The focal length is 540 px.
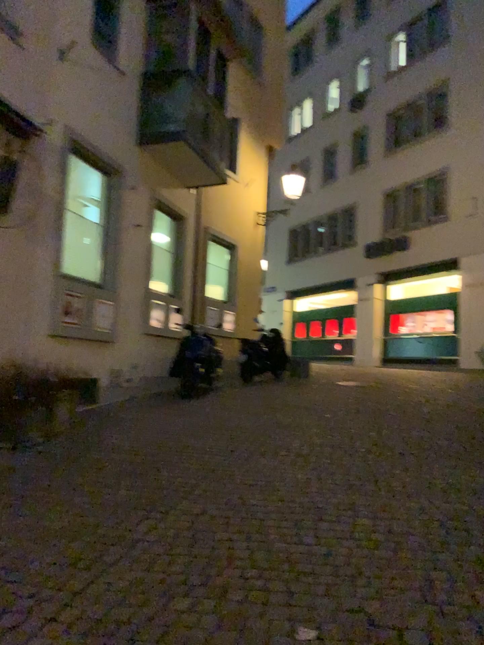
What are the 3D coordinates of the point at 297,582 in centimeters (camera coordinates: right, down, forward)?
(27, 125, 252)

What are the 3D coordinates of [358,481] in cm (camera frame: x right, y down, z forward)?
(88, 125, 405)

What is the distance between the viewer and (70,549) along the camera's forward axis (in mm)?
2893

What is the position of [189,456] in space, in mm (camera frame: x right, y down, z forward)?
(-470, 1272, 4855)

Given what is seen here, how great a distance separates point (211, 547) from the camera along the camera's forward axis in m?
2.94

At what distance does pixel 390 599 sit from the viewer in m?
2.35

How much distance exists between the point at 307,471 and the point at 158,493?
1247 mm

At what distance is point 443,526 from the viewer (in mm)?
3156

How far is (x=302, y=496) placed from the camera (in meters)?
3.75

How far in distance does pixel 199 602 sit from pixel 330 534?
100 centimetres

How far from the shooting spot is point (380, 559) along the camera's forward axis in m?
2.74

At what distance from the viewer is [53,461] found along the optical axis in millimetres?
4449

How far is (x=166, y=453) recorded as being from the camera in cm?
492

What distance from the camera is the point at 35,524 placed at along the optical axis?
3191mm
